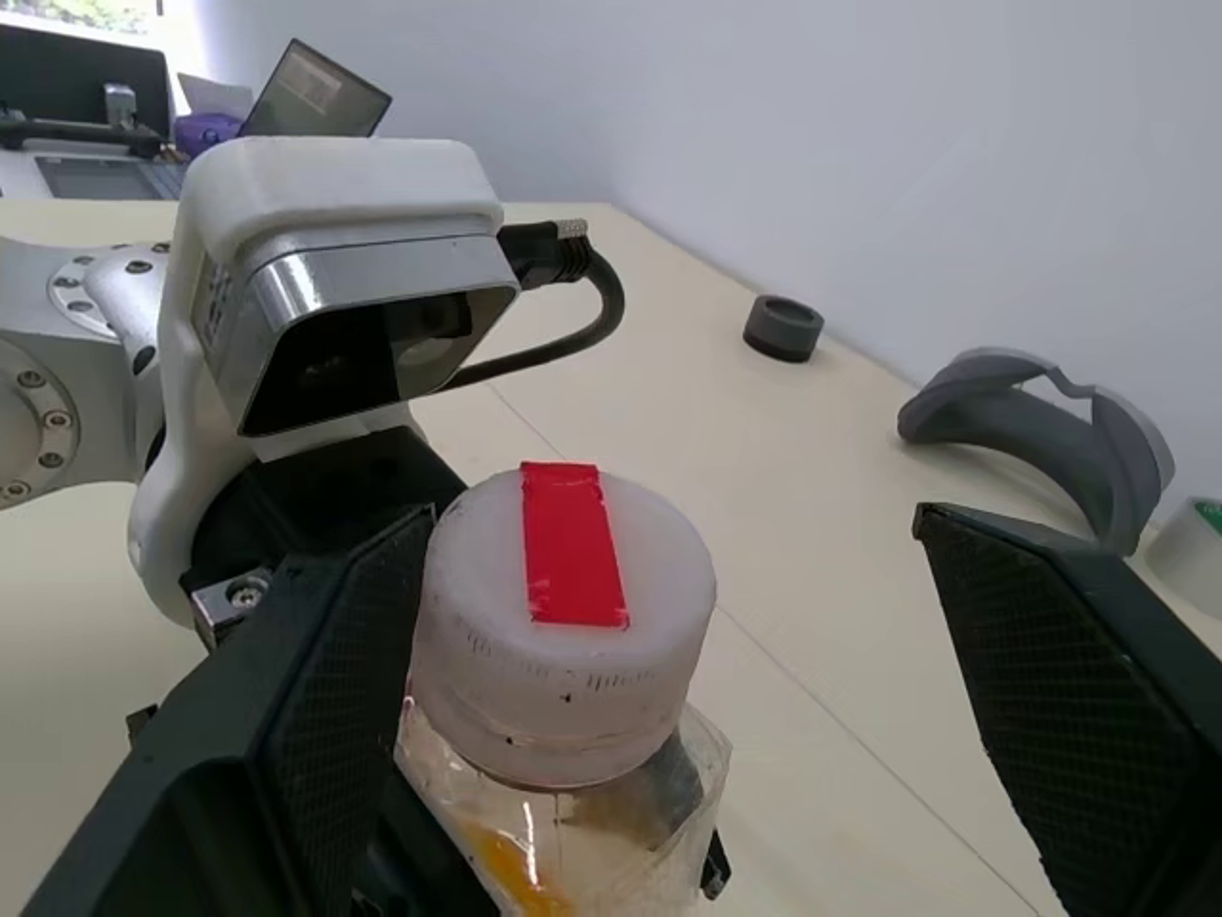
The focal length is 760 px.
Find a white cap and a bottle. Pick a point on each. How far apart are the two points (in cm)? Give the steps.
White cap: at (548, 705), depth ≈ 9.2 cm
Bottle: at (558, 749), depth ≈ 9.6 cm
Gap across the image ≈ 0.7 cm
Depth gap = 9.6 − 9.2 = 0.4 cm
Distance = √(gap across the image² + depth gap²) = √(0.7² + 0.4²) = 0.8 cm
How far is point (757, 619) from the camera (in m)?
0.370
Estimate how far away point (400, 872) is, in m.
0.103
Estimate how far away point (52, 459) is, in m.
0.177
